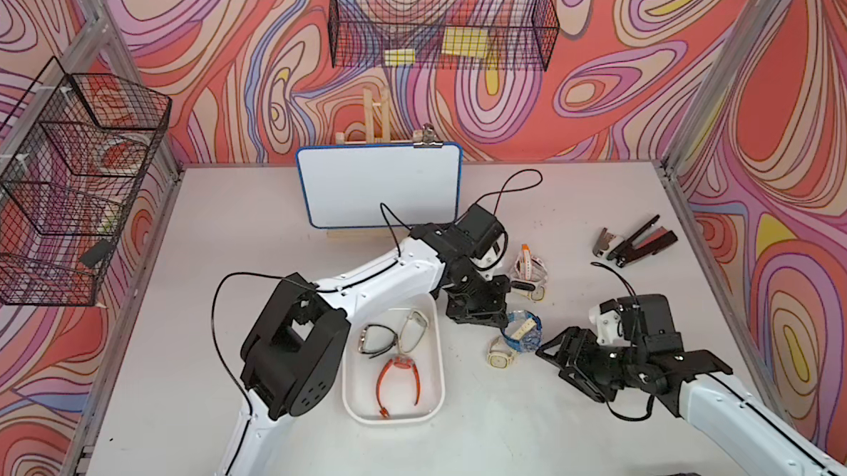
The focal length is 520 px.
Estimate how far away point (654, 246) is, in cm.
104.9
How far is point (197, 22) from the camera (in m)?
0.991
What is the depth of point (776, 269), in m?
0.922
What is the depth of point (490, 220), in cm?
74.6
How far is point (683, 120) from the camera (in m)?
1.183
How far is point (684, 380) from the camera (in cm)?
59.5
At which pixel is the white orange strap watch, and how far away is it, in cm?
(527, 266), 98.7 cm
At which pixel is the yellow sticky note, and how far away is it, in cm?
(464, 41), 91.1 cm
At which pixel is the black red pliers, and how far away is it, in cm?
(650, 237), 107.5 cm
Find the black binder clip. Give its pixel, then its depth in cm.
(427, 142), 92.1 cm
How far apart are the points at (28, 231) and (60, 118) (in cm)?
18.8
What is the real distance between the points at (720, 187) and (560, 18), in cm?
49.1
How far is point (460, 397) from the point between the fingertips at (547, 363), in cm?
15.9
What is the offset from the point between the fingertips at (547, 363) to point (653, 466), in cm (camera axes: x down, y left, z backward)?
14.7, -15.1, 4.7
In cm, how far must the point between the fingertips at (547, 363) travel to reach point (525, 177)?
30.7
